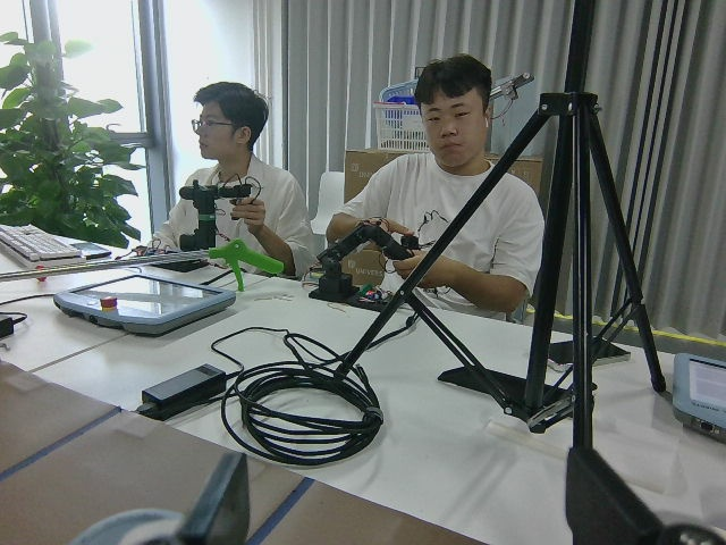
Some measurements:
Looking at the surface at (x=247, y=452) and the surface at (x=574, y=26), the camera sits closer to the surface at (x=574, y=26).
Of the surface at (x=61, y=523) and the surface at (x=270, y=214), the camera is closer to the surface at (x=61, y=523).
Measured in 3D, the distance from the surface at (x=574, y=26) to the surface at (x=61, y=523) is 0.645 meters.
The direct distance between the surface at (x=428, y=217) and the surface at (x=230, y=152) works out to 0.671 meters.
